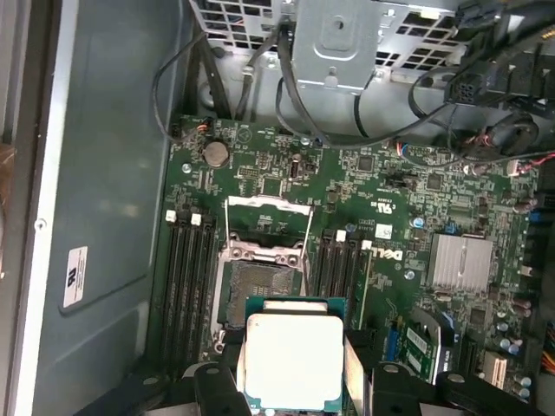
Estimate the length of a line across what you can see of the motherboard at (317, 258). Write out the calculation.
Real span ≈ 31.2 cm
Opposite edges: (157, 244), (525, 277)
Apparent span = sqrt((525 - 157)^2 + (277 - 244)^2) = 369 px
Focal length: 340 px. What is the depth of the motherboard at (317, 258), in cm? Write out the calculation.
Distance = focal length * real span / apparent span = 340 * 31.2 / 369 = 28.7 cm
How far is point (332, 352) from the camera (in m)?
0.145
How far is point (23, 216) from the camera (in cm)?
14.1
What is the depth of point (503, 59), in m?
0.200
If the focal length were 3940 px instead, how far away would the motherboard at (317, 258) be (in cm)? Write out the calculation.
Distance = focal length * real span / apparent span = 3940 * 31.2 / 369 = 333.1 cm
